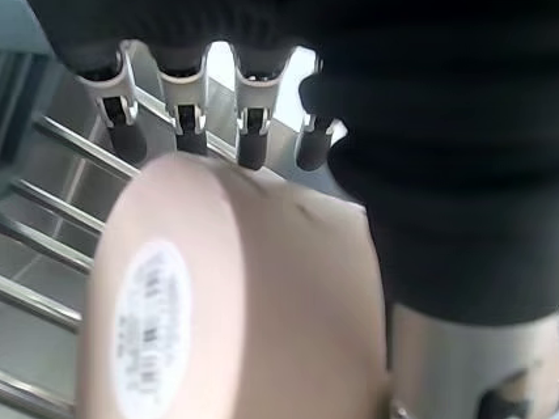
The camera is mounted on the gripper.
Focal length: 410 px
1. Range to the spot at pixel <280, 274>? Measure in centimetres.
8.3
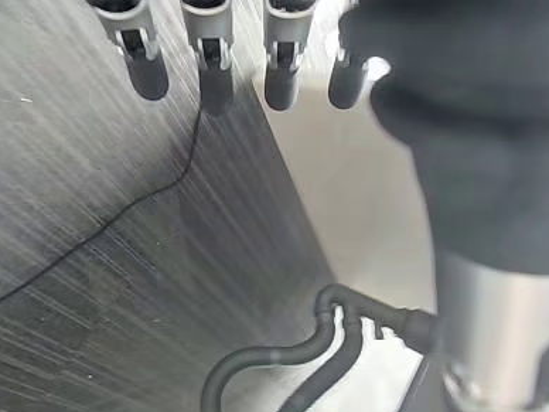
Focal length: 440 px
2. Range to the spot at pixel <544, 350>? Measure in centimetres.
11.5
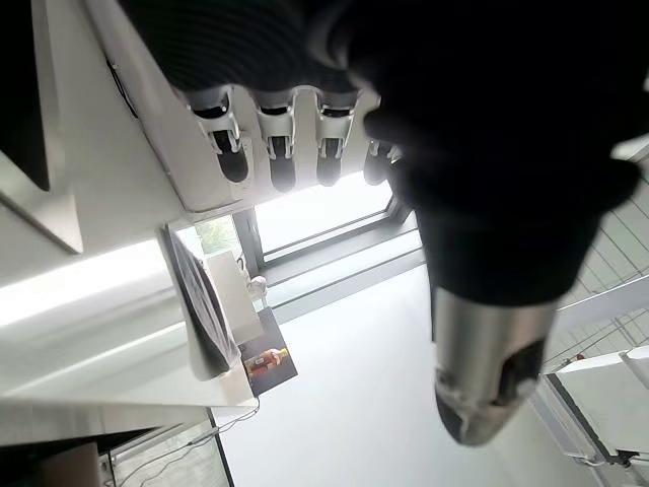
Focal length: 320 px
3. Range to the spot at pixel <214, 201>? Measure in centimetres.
86.2
